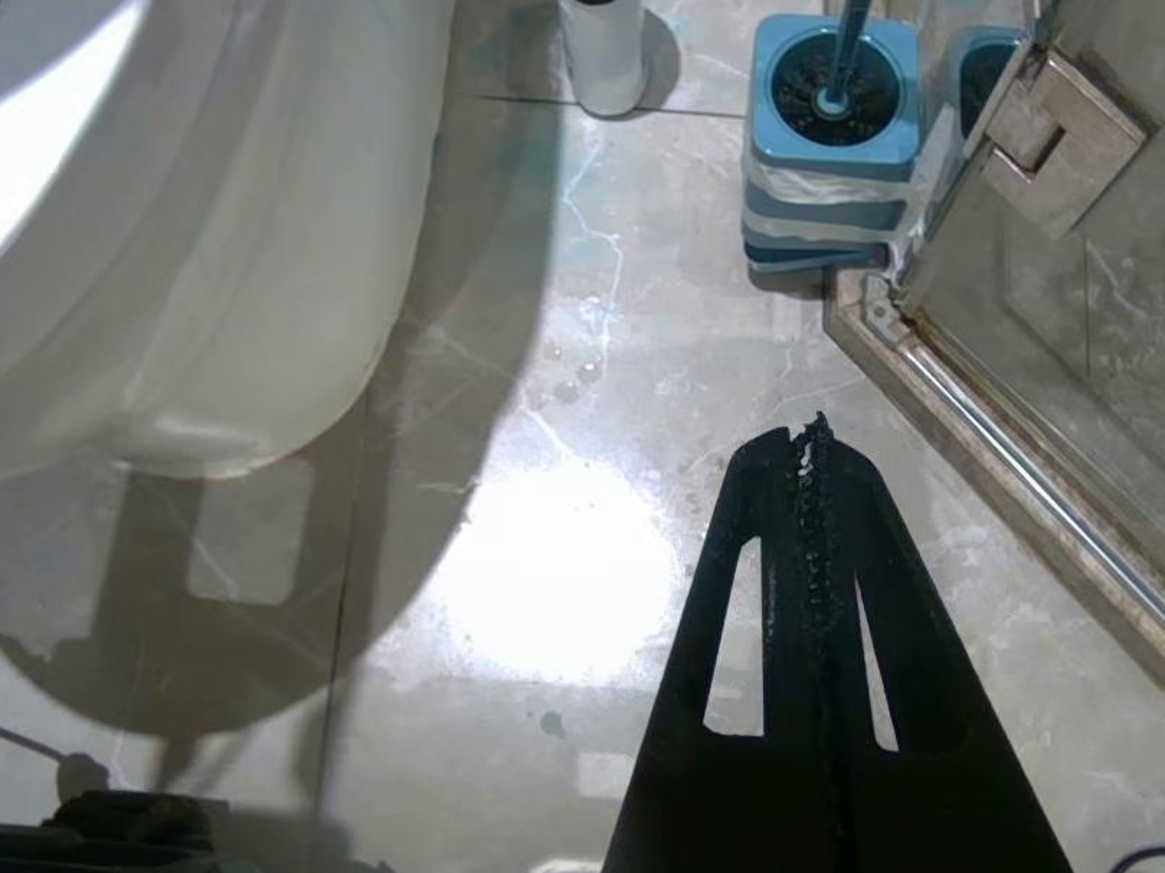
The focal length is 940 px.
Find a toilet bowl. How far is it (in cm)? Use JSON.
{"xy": [144, 278], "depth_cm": 34.2}
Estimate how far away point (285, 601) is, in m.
0.645
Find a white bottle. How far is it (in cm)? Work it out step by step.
Location: (604, 48)
Endpoints: (566, 53), (641, 53)
Span in the image = 641 − 566 = 75 px
Physical span ≈ 5.3 cm
Distance = focal length × physical span ÷ span in the image = 940 × 5.3 ÷ 75 = 66.4 cm
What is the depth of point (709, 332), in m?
0.699
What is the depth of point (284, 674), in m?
0.635
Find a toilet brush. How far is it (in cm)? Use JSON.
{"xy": [841, 66], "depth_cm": 54.5}
